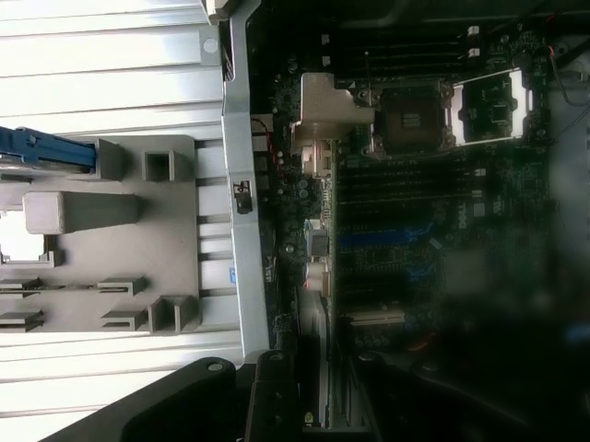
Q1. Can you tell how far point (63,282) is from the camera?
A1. 38.5 centimeters

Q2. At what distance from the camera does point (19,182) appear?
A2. 37.3 centimeters

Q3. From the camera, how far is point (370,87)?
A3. 35.6 centimeters

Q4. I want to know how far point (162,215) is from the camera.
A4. 38.3 centimeters

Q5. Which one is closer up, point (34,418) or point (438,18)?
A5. Point (438,18)

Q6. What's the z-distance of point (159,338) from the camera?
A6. 39.8 centimeters

